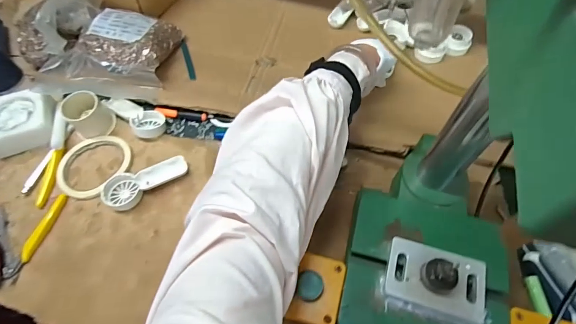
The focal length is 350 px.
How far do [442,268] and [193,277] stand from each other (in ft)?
0.752

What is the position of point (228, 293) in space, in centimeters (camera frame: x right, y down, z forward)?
(-3.6, 8.0, 21.4)

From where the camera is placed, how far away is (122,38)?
538mm

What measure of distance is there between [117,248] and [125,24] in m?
0.345

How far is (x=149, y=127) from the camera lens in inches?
20.36

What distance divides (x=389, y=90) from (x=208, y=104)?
281 mm

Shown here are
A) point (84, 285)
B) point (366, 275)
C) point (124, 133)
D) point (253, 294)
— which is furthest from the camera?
point (124, 133)

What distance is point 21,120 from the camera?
1.605ft

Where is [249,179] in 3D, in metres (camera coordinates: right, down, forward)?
(-0.030, 0.014, 0.278)

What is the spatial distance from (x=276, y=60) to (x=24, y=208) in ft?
1.366

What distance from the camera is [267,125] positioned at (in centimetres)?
32.7

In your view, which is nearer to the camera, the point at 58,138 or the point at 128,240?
the point at 128,240

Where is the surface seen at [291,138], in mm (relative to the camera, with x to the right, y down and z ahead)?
(3, -20, 306)

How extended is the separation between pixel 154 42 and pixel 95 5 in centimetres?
12.6

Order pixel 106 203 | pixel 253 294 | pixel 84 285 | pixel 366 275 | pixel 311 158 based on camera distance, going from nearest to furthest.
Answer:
pixel 253 294, pixel 311 158, pixel 366 275, pixel 84 285, pixel 106 203

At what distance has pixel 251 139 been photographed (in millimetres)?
324

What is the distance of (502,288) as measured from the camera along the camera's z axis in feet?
1.187

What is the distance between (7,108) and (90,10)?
0.192 m

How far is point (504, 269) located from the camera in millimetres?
366

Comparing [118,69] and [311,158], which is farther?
[118,69]

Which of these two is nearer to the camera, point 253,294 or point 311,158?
point 253,294

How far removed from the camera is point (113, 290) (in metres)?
0.425

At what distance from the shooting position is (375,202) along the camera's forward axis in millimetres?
406
